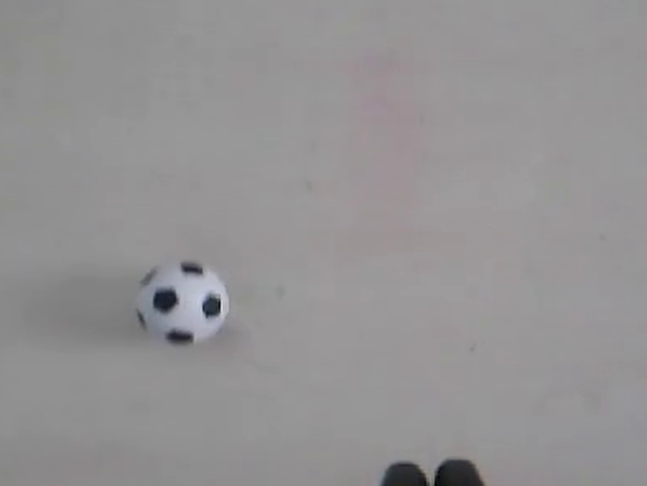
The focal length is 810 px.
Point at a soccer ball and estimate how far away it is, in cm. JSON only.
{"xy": [181, 300], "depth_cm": 31.6}
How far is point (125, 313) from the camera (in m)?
0.36
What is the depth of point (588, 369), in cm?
32.2
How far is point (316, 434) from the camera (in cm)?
33.2
